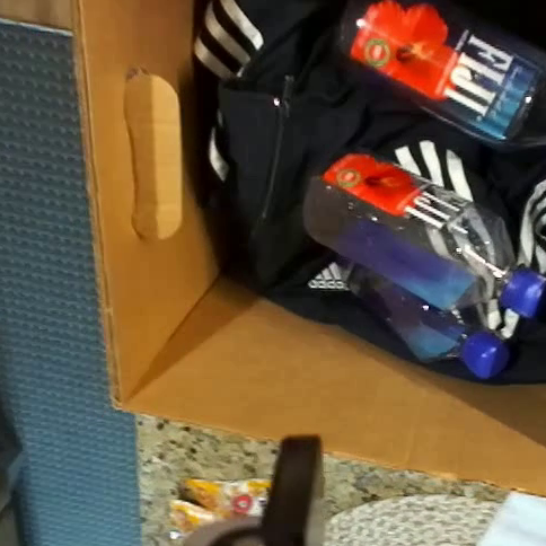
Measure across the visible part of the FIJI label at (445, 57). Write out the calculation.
Real span ≈ 4.3 cm
Endpoints: (424, 95), (461, 30)
Apparent span = √((461 − 424)² + (95 − 30)²) = 75 px
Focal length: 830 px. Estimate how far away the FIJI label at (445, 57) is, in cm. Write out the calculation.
Depth = focal length × real span ÷ apparent span = 830 × 4.3 ÷ 75 = 47.6 cm
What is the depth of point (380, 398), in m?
0.61
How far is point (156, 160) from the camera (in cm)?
50.5
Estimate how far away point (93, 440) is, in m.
2.13
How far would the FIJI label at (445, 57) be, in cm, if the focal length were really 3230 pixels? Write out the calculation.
Depth = focal length × real span ÷ apparent span = 3230 × 4.3 ÷ 75 = 185.2 cm
